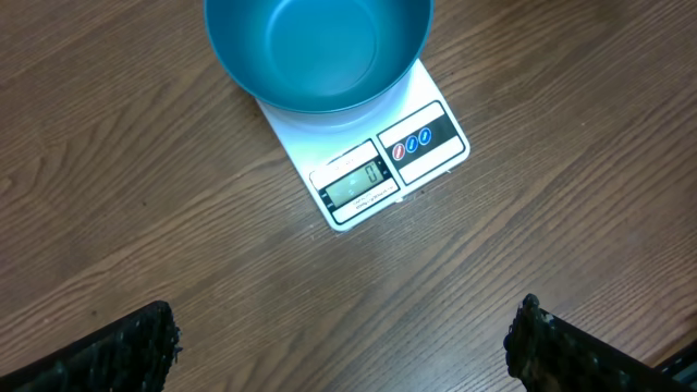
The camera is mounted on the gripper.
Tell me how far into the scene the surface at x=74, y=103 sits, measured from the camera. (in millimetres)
357
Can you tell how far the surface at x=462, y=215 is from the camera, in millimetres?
344
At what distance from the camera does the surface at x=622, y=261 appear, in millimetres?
340
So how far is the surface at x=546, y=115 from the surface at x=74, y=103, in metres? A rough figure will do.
0.48
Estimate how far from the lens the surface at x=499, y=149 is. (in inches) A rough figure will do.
14
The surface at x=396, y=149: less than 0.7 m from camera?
Yep
